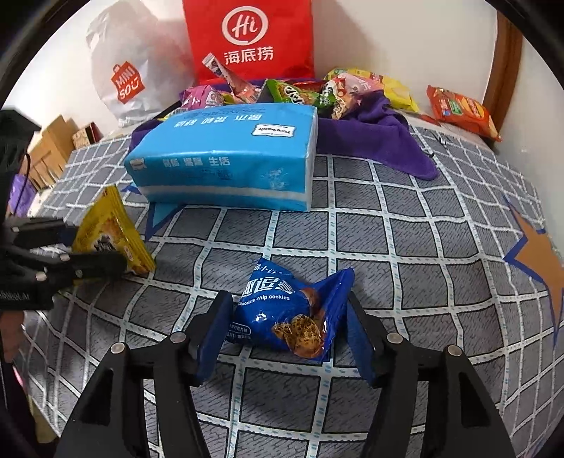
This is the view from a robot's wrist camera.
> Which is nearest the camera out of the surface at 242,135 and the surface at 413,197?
surface at 242,135
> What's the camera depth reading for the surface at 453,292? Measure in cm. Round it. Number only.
11
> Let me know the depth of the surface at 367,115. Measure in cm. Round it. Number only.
22
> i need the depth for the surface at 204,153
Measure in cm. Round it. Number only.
13
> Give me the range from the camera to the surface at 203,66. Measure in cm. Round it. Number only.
30
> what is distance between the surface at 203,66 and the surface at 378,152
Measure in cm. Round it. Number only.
38
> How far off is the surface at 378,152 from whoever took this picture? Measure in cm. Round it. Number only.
19
